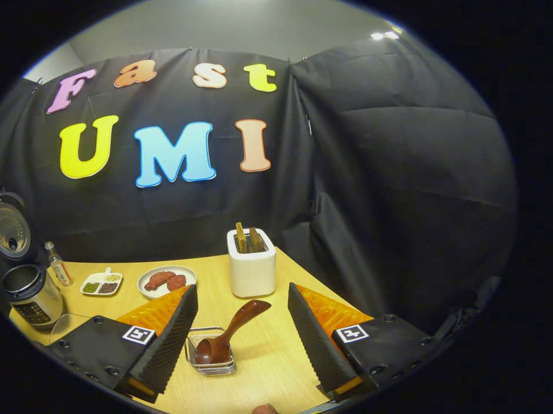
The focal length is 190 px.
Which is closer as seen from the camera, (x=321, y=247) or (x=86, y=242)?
(x=86, y=242)

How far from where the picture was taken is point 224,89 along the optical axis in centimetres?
74.3

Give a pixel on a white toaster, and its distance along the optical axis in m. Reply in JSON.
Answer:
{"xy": [251, 265], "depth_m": 0.423}

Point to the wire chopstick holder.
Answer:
[215,370]

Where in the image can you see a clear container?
[64,325]

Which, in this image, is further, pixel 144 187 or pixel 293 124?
pixel 293 124

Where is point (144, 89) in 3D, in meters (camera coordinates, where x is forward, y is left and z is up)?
(0.525, 0.578, 0.648)

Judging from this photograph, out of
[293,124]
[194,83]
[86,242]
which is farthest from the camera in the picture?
[293,124]

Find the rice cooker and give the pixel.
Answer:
[27, 293]

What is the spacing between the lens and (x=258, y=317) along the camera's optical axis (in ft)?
1.221

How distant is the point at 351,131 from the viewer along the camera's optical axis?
0.743m

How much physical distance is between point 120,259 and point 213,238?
48.0 centimetres

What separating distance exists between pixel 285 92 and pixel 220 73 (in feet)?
1.270

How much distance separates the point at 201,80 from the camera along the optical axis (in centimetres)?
67.3

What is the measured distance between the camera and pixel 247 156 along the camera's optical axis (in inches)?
33.37

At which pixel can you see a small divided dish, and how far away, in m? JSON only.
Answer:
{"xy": [101, 284], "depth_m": 0.347}

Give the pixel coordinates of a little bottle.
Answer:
[57,271]

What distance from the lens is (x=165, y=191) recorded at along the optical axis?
2.248 ft

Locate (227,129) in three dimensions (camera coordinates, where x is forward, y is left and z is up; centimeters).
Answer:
(78.5, 21.8, 42.4)

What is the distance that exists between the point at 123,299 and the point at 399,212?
3.387ft

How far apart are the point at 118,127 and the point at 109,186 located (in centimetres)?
30.3

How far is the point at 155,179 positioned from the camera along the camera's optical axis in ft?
2.156

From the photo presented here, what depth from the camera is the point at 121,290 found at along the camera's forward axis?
1.219 ft
